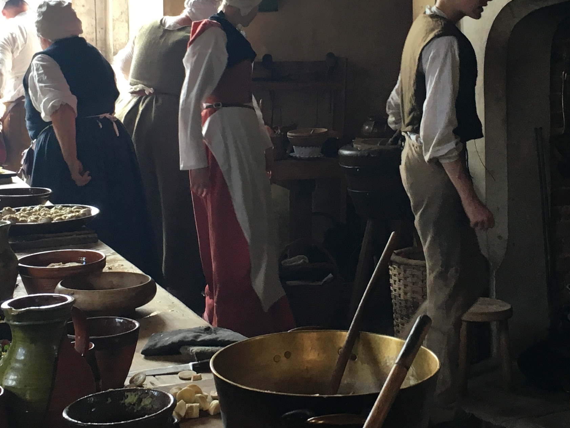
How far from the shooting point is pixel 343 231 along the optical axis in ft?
18.5

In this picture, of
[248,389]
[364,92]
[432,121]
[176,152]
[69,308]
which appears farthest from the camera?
[364,92]

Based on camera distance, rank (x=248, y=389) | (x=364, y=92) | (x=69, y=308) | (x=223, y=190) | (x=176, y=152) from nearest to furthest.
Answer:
(x=248, y=389) < (x=69, y=308) < (x=223, y=190) < (x=176, y=152) < (x=364, y=92)

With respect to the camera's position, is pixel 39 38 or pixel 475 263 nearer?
pixel 475 263

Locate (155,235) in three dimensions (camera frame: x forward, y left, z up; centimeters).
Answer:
(519, 66, -11)

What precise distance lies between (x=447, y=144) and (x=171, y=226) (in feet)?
7.27

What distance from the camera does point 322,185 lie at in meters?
5.93

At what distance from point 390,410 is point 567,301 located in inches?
141

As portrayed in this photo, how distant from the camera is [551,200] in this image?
450 cm

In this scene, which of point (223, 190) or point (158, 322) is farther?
point (223, 190)

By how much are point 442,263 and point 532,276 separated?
80 centimetres

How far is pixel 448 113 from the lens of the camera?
3.55 metres

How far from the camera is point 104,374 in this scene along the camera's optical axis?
172 cm

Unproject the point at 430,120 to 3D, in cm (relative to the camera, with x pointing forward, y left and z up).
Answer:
(360, -53, 34)

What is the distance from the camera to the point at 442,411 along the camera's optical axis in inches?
157

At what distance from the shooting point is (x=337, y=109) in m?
6.47

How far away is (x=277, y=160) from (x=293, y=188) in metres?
0.22

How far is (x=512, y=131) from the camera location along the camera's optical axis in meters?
4.35

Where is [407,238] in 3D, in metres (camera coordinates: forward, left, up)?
(5.03, -0.61, -0.12)

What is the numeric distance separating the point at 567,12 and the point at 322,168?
71.6 inches

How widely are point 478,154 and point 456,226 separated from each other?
677 mm

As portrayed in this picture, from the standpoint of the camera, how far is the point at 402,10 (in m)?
6.63

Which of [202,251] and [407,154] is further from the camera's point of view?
[202,251]
